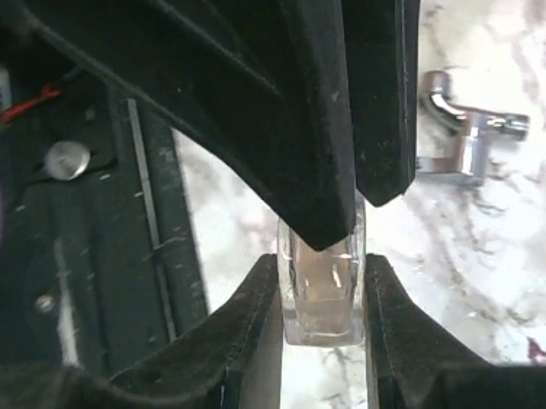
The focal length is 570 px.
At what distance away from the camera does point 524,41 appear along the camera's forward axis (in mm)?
420

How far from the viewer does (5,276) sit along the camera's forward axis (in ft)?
1.37

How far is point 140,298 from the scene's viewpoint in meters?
0.41

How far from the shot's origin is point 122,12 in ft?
0.38

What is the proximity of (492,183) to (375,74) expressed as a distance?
31.6 cm

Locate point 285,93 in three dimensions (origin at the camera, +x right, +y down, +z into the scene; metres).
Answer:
(0.002, -0.020, 0.104)

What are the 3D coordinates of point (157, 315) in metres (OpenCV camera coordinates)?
(-0.078, 0.076, 0.407)

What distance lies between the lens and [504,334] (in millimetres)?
374

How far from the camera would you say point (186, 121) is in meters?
0.12

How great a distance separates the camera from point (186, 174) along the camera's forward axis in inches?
16.73

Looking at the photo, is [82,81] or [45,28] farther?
[82,81]

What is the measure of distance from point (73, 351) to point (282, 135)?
1.117ft

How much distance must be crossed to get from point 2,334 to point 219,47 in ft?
1.22

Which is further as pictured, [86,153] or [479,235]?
[86,153]

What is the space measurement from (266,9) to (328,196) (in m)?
0.04

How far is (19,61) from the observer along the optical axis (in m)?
0.41

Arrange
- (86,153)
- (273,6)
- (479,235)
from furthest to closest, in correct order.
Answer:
(86,153) → (479,235) → (273,6)

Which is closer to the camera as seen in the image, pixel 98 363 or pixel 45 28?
pixel 45 28

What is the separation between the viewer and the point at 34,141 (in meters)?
0.44

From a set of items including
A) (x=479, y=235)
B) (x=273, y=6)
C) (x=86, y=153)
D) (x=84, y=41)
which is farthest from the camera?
(x=86, y=153)

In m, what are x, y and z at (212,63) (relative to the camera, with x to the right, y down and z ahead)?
(-0.011, -0.027, 0.112)

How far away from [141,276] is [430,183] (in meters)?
0.21
